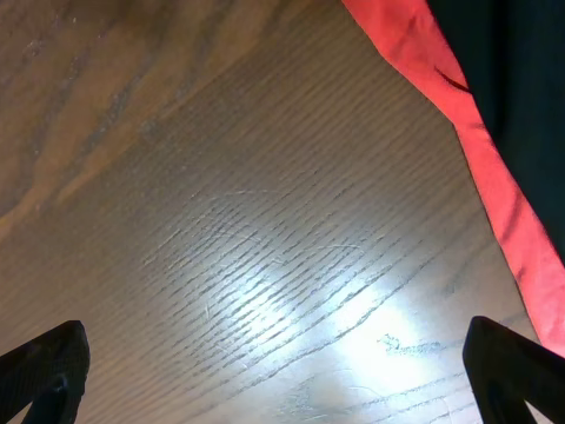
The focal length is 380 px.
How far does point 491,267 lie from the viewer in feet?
0.750

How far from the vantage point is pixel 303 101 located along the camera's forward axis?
0.194 metres

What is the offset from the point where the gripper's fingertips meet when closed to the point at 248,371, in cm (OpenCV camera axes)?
(-1.9, 6.9, 15.2)

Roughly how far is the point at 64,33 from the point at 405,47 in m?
0.166

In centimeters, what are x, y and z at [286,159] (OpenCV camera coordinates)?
(0.2, -2.8, 20.4)

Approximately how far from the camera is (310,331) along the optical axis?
239 millimetres

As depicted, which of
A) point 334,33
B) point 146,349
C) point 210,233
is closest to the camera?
point 334,33

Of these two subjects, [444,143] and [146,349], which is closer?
[444,143]

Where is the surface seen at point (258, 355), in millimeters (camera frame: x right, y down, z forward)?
(-15, 91, 243)

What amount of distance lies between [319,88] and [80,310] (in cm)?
19.1

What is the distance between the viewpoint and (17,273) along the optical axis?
0.220 metres

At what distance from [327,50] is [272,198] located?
81mm

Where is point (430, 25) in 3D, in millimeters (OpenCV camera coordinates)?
(71, -90, 184)

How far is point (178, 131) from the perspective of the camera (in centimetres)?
19.7

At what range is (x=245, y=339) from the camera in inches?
9.42

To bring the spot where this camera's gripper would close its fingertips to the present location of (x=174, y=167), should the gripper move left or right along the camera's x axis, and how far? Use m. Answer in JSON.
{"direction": "left", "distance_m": 0.055}

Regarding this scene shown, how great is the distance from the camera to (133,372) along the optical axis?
0.245 metres

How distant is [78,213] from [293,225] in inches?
4.74

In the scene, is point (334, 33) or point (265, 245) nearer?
point (334, 33)

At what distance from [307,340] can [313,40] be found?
0.570ft

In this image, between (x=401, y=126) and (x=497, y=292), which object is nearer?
(x=401, y=126)

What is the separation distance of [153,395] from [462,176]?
235mm

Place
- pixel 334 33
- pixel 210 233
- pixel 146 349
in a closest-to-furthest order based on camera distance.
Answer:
pixel 334 33, pixel 210 233, pixel 146 349

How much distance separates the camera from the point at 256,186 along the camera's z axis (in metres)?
0.208

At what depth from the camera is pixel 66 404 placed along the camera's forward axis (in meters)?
0.085

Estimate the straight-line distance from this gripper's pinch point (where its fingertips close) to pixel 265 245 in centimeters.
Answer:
12.5

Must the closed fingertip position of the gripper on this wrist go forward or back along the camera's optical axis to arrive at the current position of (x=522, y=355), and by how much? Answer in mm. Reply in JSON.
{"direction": "back", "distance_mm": 19}
